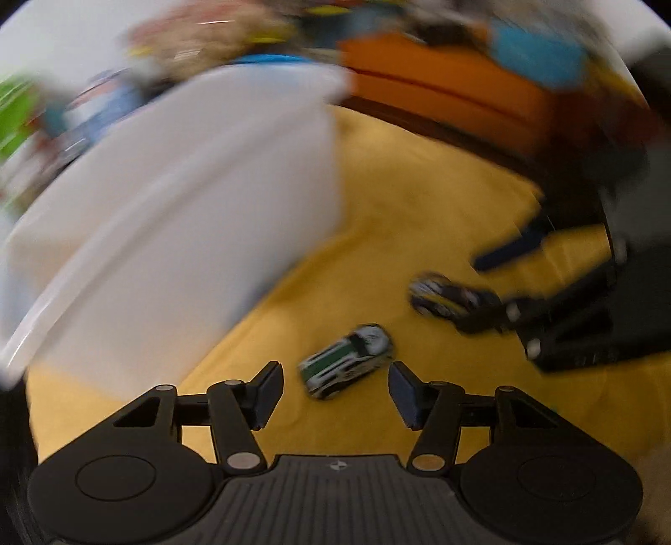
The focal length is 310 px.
Query: Can I get the width of the white-and-green toy car at [347, 360]? No need to be exact.
Result: 3 centimeters
Query: what length is the white-and-green toy car at [347, 360]
No need to be exact.
Result: 6 centimeters
Query: Length of the straight line joining the white-and-green toy car at [347, 360] and the orange box at [440, 84]? No need to be exact.
Result: 37 centimeters
Query: Work out whether the white-and-green toy car at [347, 360] or the white plastic bin is the more distant one.
Result: the white-and-green toy car
Query: Which is the more distant of the black toy car at [453, 297] and the orange box?
Result: the orange box
Query: How long would a straight line from the black toy car at [453, 297] to the white plastic bin at [167, 231] be? No need to be exact.
Result: 17 centimeters
